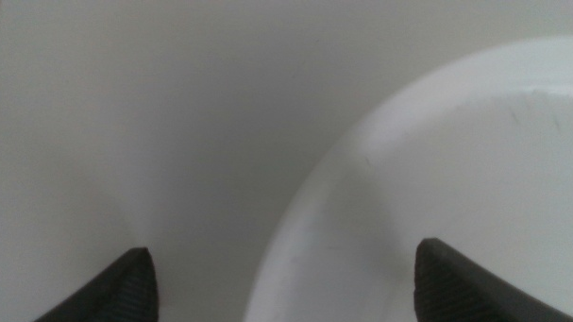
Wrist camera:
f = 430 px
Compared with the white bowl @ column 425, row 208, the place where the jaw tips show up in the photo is lower.
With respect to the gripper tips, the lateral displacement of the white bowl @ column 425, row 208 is 2 inches to the right.
